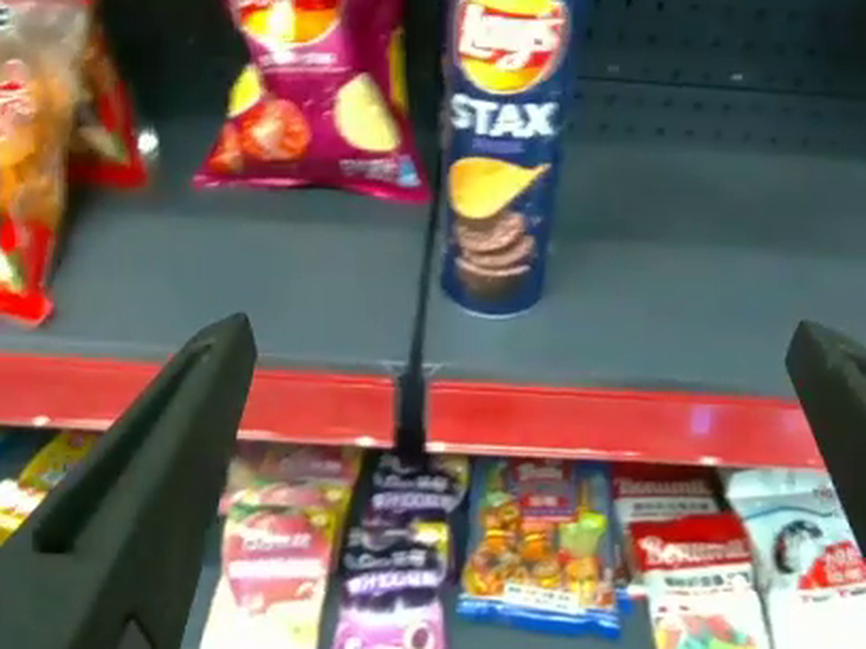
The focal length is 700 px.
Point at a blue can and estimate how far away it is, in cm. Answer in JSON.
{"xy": [501, 152], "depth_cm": 35.0}
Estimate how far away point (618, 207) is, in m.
0.525
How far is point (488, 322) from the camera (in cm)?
41.3
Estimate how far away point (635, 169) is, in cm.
57.1
